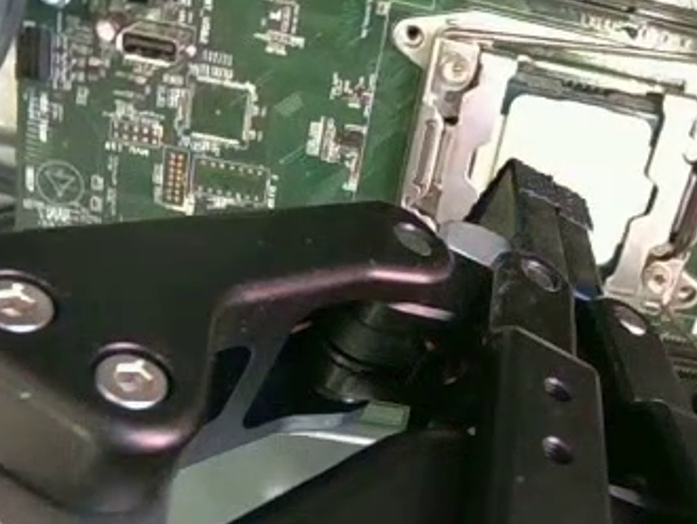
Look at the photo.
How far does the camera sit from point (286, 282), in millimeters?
Close to 97 mm.
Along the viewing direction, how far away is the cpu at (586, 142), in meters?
0.216 m, roughly.
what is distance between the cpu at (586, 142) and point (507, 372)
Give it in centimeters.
About 13.8 cm apart.
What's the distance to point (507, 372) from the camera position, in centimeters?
Point (507, 372) sits about 9.4 cm away.
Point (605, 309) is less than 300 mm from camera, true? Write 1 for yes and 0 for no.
1
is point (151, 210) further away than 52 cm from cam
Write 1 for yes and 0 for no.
0
